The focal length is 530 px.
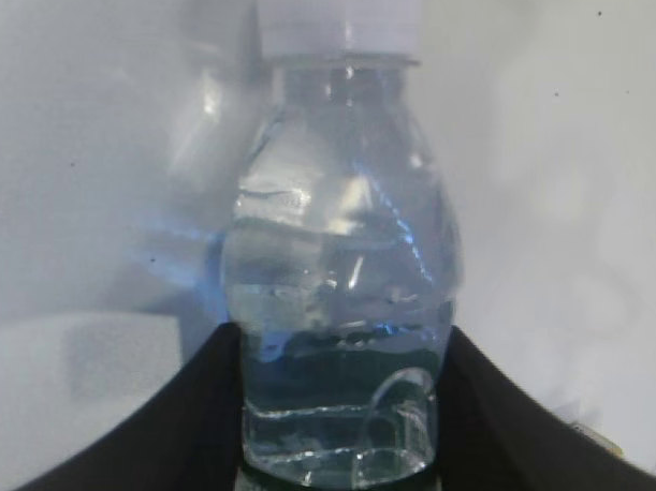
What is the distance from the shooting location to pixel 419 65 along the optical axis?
149 mm

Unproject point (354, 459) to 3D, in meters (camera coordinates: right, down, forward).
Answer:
(0.005, 0.040, 0.101)

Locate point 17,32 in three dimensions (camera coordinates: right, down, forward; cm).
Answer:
(-6.2, -4.2, 10.4)

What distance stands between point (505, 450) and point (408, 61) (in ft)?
0.36

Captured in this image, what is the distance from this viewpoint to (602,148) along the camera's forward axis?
7.55 inches

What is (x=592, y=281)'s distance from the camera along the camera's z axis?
20.7cm

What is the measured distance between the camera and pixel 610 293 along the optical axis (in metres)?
0.21

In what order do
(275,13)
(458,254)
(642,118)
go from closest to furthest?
(275,13) < (458,254) < (642,118)

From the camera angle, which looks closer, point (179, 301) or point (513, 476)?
point (513, 476)

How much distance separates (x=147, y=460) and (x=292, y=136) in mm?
89

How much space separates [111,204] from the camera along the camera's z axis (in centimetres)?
12.0

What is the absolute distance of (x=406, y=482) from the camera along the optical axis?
0.335 feet

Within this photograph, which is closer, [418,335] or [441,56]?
[418,335]

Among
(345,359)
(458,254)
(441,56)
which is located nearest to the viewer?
(345,359)

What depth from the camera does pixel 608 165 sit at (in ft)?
0.64

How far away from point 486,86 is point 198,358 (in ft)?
0.39

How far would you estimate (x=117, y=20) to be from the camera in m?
0.11

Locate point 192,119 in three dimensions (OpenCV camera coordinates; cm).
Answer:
(-3.2, -3.0, 12.4)

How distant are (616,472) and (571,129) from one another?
14.2cm

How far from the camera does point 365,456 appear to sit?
0.331 ft

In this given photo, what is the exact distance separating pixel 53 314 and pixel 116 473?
0.07m

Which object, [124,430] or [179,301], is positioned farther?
[179,301]
